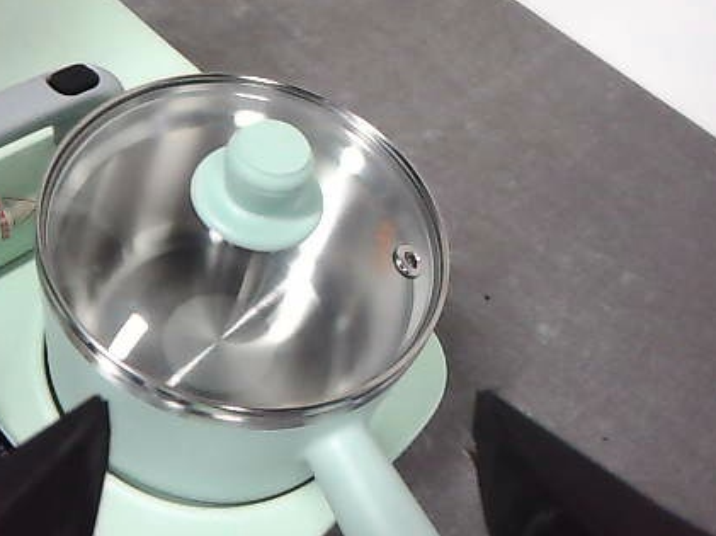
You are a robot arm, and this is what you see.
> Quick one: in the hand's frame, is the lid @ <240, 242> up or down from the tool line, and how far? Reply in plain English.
Move the gripper 2.6 cm down.
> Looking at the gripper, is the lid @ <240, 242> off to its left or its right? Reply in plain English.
Left.
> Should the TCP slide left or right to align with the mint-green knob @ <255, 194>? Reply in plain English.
Going by the photo, left.
